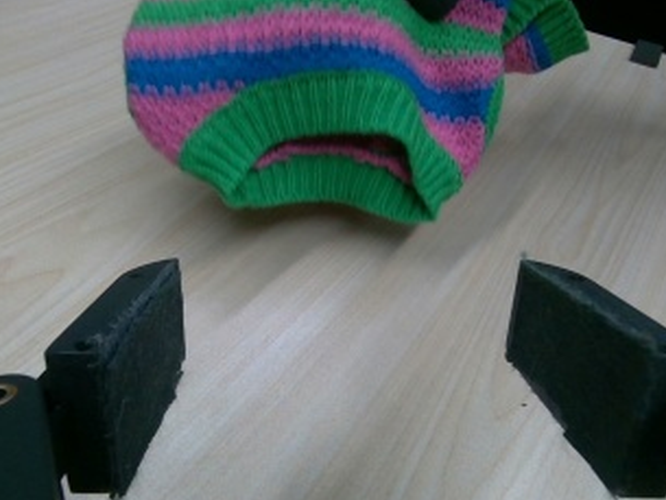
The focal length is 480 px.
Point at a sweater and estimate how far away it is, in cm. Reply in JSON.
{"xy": [311, 99], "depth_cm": 17.6}
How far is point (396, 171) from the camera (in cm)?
19.1
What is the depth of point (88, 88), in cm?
29.1
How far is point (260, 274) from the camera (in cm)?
20.1
